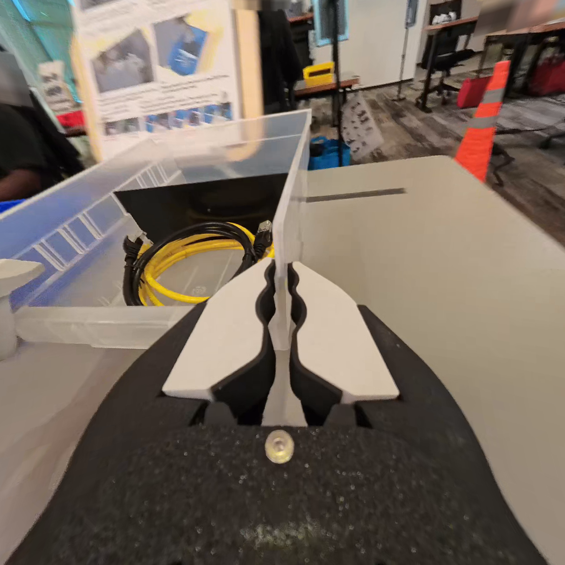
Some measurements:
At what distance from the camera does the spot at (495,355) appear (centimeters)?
21.8cm.
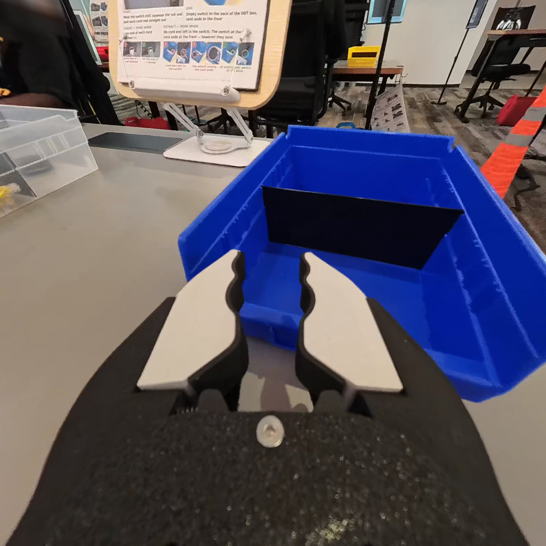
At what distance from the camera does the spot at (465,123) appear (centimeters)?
309.3cm.
